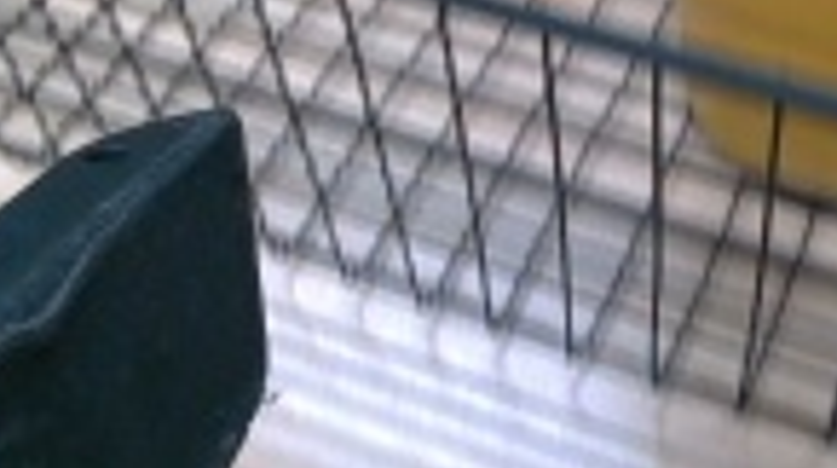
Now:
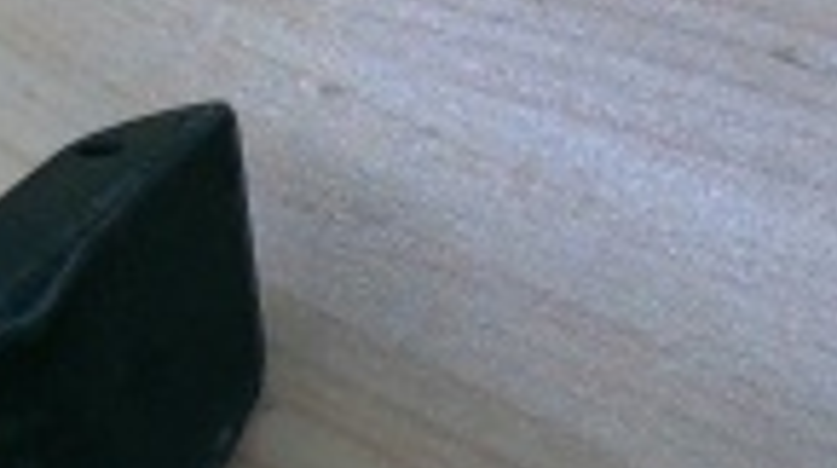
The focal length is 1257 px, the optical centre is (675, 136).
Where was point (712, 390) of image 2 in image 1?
out of view
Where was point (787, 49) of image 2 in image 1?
out of view
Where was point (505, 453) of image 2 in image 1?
out of view
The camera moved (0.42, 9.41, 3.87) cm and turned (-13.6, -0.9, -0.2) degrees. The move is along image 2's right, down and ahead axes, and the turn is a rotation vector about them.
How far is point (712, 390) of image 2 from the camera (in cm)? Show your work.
Match in image 1: out of view, so can't triangulate
Depth by eye: about 9.9 cm
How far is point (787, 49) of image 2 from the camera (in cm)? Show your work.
Match in image 1: out of view, so can't triangulate
Depth by eye: about 11.2 cm
